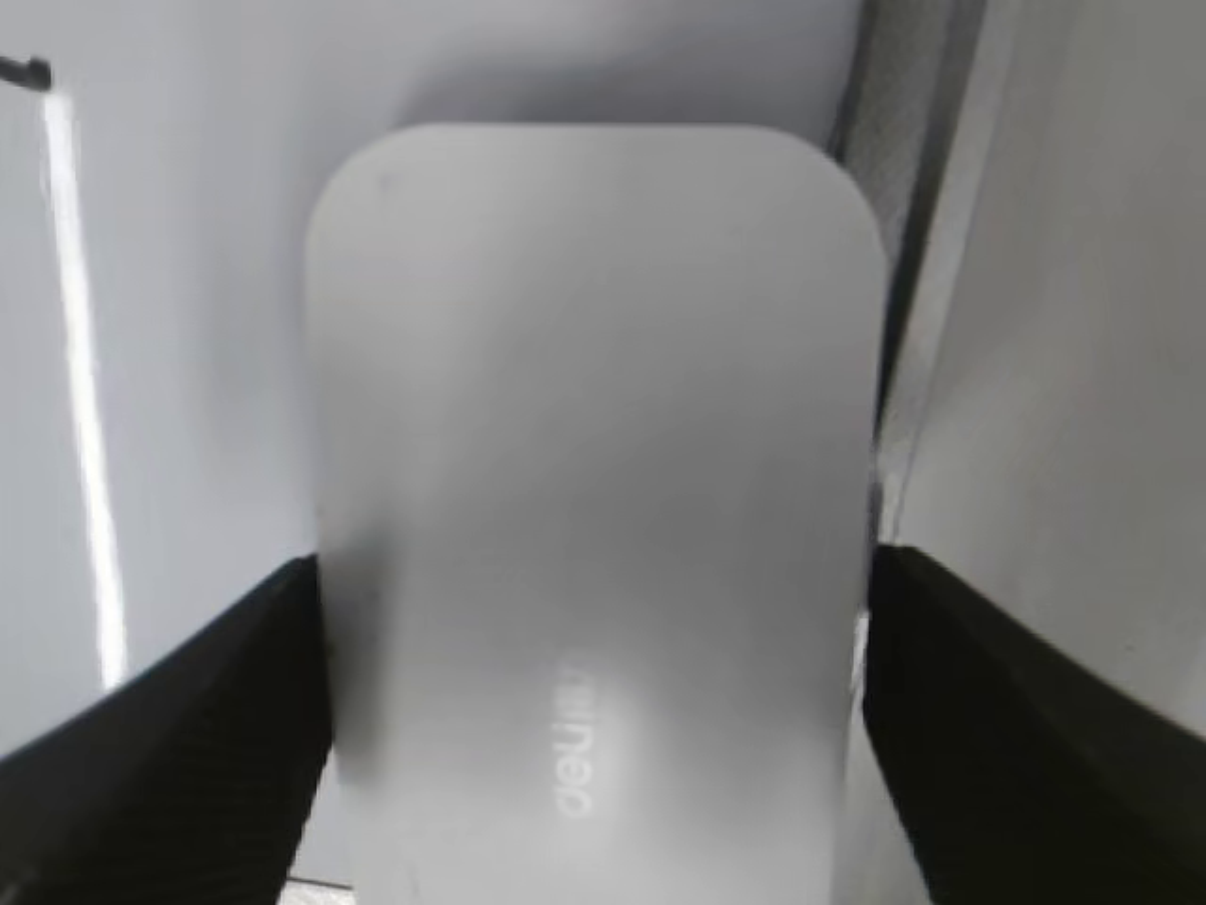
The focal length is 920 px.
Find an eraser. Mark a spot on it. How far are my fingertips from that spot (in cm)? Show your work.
Where the fingertips would meet: at (598, 611), depth ≈ 12.1 cm
Eraser: at (594, 491), depth ≈ 10.0 cm
Ahead = object depth − fingertip depth = 10.0 − 12.1 = -2.1 cm
Right of the fingertips ≈ 0.0 cm
Down from the fingertips ≈ -1.8 cm
Total distance = √(ahead² + right² + down²) = √((-2.1)² + 0.0² + (-1.8)²) = 2.8 cm
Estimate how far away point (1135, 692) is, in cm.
15.3
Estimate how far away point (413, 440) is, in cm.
10.1
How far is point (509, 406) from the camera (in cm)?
9.9
